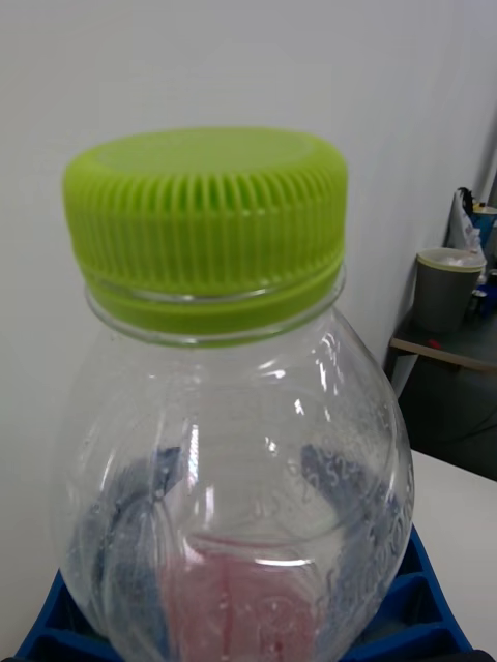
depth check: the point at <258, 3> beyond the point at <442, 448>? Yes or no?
no
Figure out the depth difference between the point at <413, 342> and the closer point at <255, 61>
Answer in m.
0.955 m
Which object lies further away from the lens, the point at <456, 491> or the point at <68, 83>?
the point at <456, 491>
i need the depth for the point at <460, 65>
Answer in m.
1.045 m
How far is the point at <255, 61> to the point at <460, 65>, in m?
1.020 m
